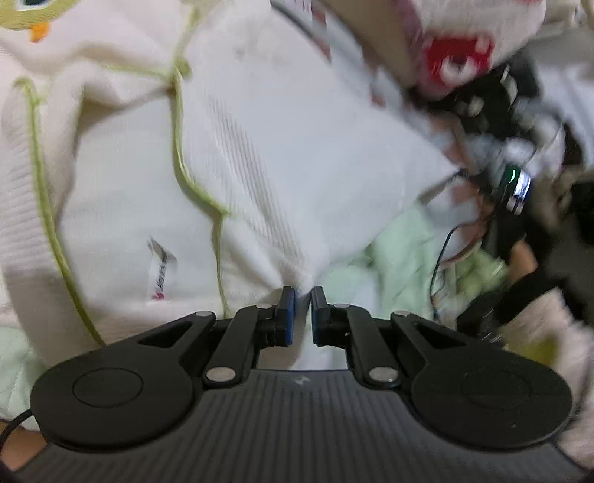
Estimate how far from the lens the spot at pixel (464, 178) is.
74.6 cm.
Please estimate how far the spot at pixel (464, 178) lies from the spot at pixel (536, 199).
28.1 cm.
closer one? the spot at pixel (424, 122) / the spot at pixel (423, 385)
The spot at pixel (423, 385).
Tell me which of the spot at pixel (536, 199) and the spot at pixel (355, 382) is more distant from the lens.
The spot at pixel (536, 199).
What distance separates the spot at pixel (460, 142) from the camera?
78.4 cm.
